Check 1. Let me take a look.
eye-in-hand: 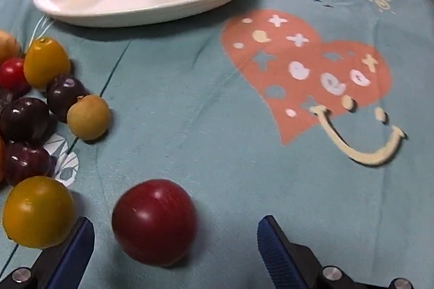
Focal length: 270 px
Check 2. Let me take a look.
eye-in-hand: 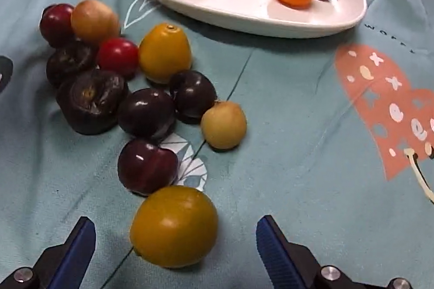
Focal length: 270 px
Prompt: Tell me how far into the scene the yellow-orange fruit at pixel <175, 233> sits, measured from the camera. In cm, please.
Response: approximately 10.6 cm

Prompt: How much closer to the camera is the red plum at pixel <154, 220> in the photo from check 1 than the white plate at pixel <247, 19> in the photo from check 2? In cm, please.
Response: 6.0 cm

